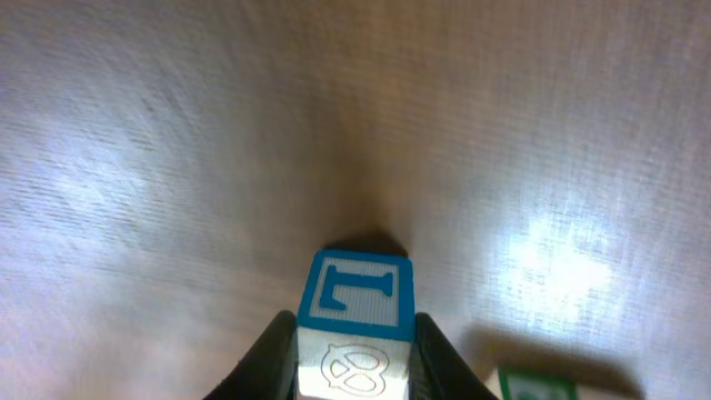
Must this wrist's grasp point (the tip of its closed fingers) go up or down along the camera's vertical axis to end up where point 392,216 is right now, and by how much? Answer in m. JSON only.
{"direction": "up", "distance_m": 0.030}

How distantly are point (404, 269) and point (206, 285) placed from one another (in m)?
0.072

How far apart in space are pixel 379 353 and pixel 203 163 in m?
0.069

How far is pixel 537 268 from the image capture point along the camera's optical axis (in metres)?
0.108

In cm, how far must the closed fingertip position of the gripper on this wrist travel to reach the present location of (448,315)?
4.3

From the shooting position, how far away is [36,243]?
127mm

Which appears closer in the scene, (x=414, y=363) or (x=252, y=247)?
(x=414, y=363)

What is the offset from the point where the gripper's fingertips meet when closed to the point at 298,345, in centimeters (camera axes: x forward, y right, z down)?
(-0.9, -1.3, 0.0)

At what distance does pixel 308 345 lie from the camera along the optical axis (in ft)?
0.277

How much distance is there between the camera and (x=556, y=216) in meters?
0.098

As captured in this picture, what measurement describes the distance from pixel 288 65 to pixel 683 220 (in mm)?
110

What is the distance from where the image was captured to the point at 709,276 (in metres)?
0.102

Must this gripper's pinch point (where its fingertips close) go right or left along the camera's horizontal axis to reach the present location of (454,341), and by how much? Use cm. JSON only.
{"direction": "right", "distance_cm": 3.7}

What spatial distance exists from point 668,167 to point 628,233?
0.067ft

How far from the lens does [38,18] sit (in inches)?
3.35

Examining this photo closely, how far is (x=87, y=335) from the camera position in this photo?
15.3cm

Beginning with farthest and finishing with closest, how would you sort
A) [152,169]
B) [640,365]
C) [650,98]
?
[640,365] > [152,169] > [650,98]

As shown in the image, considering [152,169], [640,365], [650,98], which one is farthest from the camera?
[640,365]

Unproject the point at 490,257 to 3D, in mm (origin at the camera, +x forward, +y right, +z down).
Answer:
(107, 41, 17)

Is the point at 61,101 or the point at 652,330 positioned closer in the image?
the point at 61,101

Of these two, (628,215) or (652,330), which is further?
(652,330)

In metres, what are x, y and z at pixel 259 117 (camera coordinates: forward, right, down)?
(0.092, -0.024, -0.021)

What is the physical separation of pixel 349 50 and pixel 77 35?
66 millimetres

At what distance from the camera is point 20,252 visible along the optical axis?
130 millimetres

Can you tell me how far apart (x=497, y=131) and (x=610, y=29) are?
0.096ft

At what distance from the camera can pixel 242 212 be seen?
0.357 feet

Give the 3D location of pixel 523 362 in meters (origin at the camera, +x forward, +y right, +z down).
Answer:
(0.131, 0.063, 0.060)
